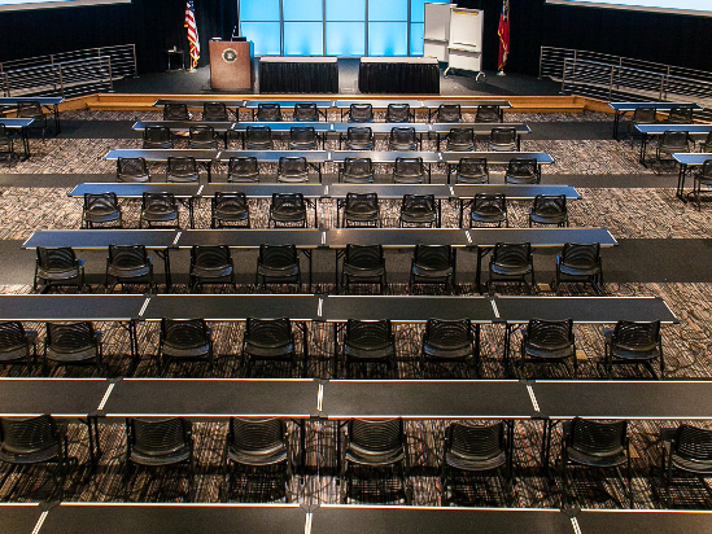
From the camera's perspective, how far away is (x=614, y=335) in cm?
880

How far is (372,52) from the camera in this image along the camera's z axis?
1005 inches

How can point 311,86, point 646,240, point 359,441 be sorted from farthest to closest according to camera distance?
point 311,86
point 646,240
point 359,441

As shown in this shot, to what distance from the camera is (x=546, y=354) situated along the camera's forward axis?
8.68 meters

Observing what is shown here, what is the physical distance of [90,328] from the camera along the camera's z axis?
8.68 meters

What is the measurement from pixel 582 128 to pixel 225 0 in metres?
11.2

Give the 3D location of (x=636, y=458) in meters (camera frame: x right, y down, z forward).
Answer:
(2.58, 1.76, 7.99)

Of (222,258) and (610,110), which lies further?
(610,110)

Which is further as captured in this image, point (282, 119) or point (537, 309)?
point (282, 119)

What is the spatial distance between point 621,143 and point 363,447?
12472 mm

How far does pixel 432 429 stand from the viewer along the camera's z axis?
8334 millimetres

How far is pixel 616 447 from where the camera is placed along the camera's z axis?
23.9 ft

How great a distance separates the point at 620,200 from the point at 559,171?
1706mm

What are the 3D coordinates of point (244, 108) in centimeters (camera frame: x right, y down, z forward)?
(-254, -361, 1903)

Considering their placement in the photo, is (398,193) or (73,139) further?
(73,139)

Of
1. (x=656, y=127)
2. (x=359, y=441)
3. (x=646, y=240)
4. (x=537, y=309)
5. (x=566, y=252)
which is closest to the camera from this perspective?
(x=359, y=441)

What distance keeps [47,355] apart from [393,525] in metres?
4.49

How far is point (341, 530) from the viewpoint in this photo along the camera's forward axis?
226 inches

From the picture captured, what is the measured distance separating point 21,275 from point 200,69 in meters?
13.3

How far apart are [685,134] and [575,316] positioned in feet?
27.4

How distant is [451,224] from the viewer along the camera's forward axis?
13000 millimetres

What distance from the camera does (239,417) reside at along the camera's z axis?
278 inches

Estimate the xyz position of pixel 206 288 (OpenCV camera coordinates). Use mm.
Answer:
(-1945, 276, 11000)
